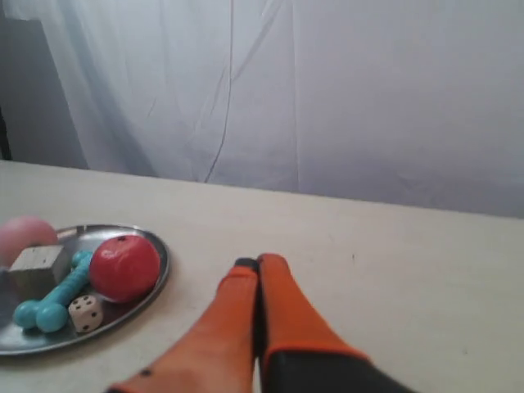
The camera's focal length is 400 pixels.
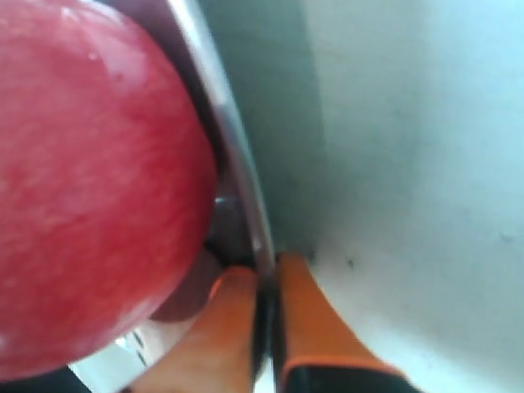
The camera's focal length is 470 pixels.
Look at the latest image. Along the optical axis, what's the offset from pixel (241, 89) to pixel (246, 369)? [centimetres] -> approximately -5.4 cm
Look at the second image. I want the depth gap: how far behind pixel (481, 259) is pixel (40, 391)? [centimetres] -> approximately 73.2 cm
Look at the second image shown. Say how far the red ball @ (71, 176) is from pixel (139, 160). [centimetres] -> approximately 1.2 cm
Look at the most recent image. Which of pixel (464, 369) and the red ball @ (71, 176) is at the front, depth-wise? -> the red ball @ (71, 176)
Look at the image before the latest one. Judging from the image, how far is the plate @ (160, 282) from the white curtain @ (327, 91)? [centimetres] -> approximately 49.0 cm
